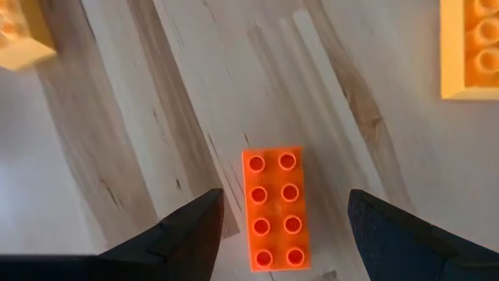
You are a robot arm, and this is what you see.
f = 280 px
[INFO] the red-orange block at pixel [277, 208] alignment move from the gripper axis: 0.5 cm to the left / 1.2 cm down
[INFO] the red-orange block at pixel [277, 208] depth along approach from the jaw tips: 1.6 cm
